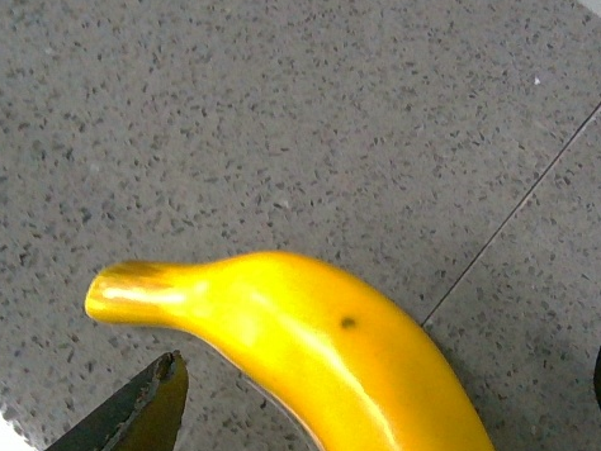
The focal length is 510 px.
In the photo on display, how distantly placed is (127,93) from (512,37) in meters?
0.154

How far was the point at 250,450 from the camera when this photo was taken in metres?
0.137

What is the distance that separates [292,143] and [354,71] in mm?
41

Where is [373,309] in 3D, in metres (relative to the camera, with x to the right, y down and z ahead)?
(0.018, 0.020, 0.120)

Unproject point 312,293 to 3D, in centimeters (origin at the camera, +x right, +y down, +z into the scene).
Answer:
(0.3, 1.6, 12.2)

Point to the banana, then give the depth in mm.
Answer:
(359, 395), 108 mm

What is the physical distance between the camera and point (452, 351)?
0.496ft

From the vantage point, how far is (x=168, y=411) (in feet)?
0.299

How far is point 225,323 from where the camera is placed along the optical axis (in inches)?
4.89

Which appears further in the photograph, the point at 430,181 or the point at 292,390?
the point at 430,181

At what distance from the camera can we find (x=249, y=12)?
20.2cm

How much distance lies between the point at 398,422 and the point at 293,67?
0.135 m

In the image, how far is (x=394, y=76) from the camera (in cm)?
19.3

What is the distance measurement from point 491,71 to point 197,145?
0.387ft

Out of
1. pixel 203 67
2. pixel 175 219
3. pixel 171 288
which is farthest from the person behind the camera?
pixel 203 67

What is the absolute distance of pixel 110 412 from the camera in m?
0.080

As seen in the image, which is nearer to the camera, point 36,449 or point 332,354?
point 332,354

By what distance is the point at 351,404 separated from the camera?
108mm
